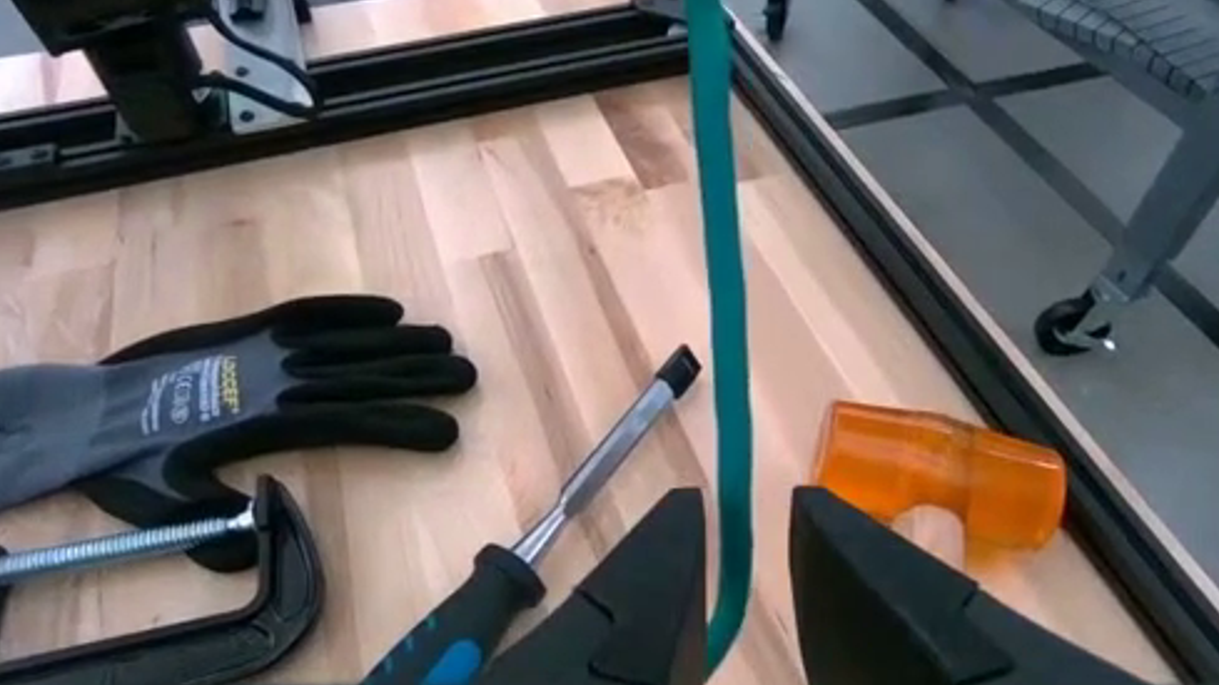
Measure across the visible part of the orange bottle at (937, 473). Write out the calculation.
True size ≈ 9.8 cm
Endpoints: (821, 449), (1063, 499)
Size in the image = √((1063 - 821)² + (499 - 449)²) = 247 px
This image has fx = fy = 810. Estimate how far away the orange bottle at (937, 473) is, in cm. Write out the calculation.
Depth = focal length × true size / size in the image = 810 × 9.8 / 247 = 32.1 cm
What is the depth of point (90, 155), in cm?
49.1
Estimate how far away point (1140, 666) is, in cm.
32.3
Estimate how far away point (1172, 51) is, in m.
1.20
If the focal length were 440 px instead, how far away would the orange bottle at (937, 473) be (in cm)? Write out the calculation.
Depth = focal length × true size / size in the image = 440 × 9.8 / 247 = 17.5 cm
